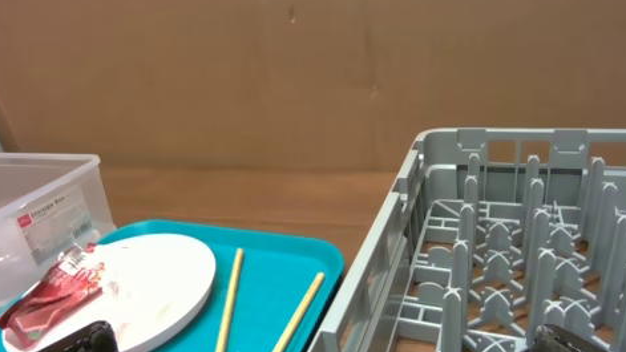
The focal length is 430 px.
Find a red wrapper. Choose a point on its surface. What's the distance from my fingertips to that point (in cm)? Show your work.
Where the fingertips would meet: pixel (320, 346), depth ≈ 9.5 cm
Red wrapper: pixel (67, 288), depth ≈ 40.5 cm
Forward = object depth - fingertip depth = 40.5 - 9.5 = 31.0 cm
Right of the fingertips ≈ -24.1 cm
Down from the fingertips ≈ 6.0 cm
Straight-line distance = sqrt(forward^2 + right^2 + down^2) = sqrt(31.0^2 + (-24.1)^2 + 6.0^2) = 39.7 cm
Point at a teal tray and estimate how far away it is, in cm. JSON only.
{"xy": [286, 258], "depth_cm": 45.3}
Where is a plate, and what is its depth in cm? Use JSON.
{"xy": [161, 263], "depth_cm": 45.6}
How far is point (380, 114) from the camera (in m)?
0.60
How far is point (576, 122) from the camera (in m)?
0.52
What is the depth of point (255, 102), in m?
0.65
